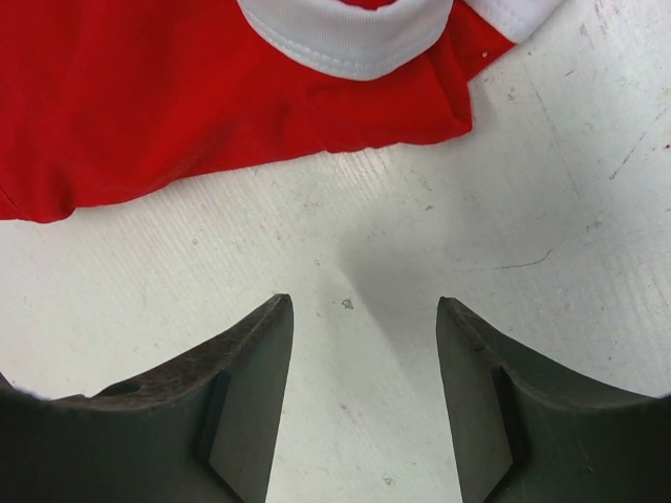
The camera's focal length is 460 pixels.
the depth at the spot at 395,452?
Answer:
~0.204 metres
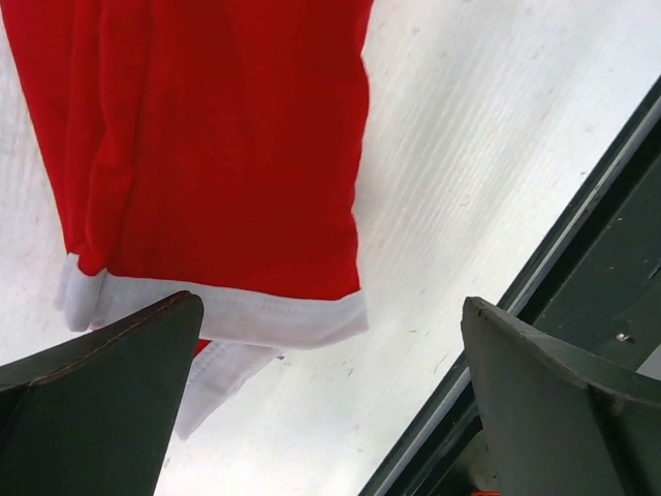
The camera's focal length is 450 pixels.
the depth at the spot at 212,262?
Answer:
~0.154 metres
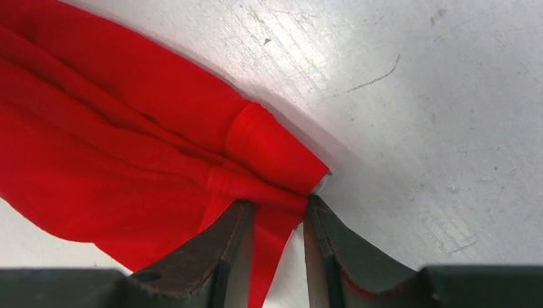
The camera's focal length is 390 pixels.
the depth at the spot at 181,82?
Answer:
~0.139 metres
